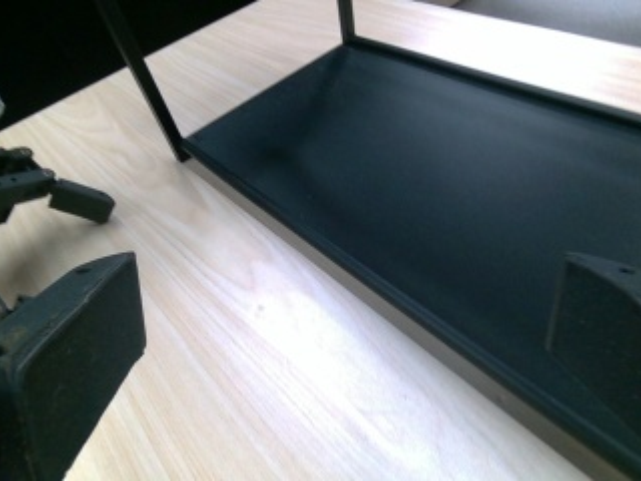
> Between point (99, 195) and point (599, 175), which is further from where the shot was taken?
point (99, 195)
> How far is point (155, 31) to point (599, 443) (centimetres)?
139.7
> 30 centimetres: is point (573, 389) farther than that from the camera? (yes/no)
No.
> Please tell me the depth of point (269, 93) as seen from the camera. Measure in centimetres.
35.3
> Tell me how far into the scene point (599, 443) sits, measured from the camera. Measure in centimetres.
15.8
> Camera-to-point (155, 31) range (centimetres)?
123.5
